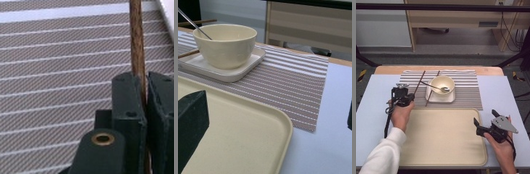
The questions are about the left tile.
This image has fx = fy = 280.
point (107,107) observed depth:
0.182m
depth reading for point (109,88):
0.189m
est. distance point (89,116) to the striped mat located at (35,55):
0.061m
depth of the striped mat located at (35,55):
0.201m
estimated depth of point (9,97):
0.184m
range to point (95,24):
0.217m
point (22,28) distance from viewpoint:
0.213m
